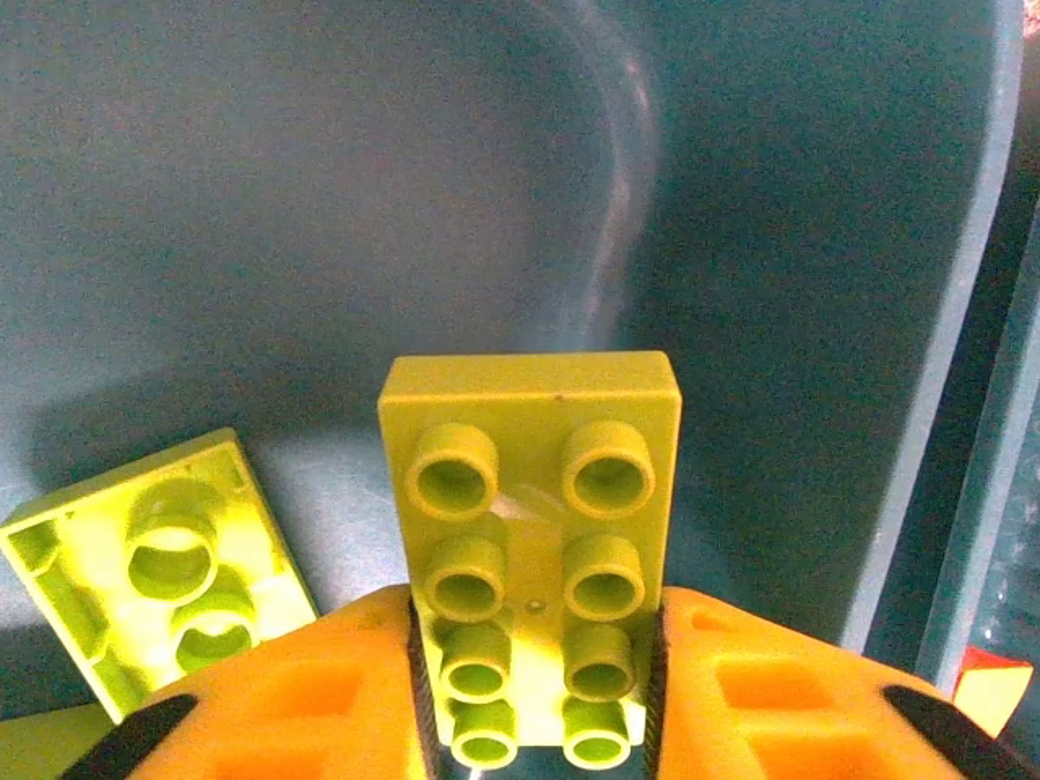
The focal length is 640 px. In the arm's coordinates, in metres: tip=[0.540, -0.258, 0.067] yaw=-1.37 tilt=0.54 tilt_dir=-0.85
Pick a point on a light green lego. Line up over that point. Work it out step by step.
Light green lego: at (528, 488)
Spot straight below the gripper: (537, 622)
Error right in the picture: about -0.007 m
Error up in the picture: about 0.027 m
Picture right, in the arm's axes = (cos(yaw), sin(yaw)) = (cos(-1.37), sin(-1.37)) = (0.199, -0.980)
Picture up, in the arm's axes = (-sin(yaw), cos(yaw)) = (0.980, 0.199)
Move = error right * picture right + error up * picture up = -0.007 * (0.199, -0.980) + 0.027 * (0.980, 0.199) = (0.025, 0.012) m
Target = tip + move = (0.540, -0.258) + (0.025, 0.012) = (0.565, -0.246) m
Distance to move = sqrt(0.025^2 + 0.012^2) = 0.028 m
Lined up to begin with (within 0.02 m)? 0.028 >= 0.02, so no
